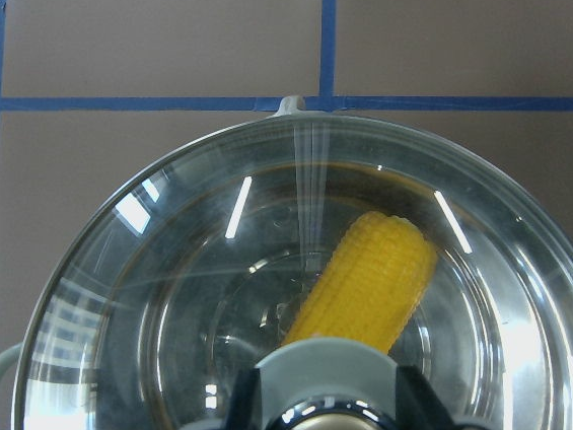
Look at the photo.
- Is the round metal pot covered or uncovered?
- Covered
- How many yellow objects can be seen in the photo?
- There is one yellow object.
- Depth estimate for the corn located at x=371, y=282, please.
- Close to 22.9 cm.
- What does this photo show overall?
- A shiny round metal pot with a clear glass lid sits on a brownish-grey surface marked with blue lines. A yellow piece of corn can be seen through the glass. Part of the gripper is at the bottom edge, by the lid's knob.
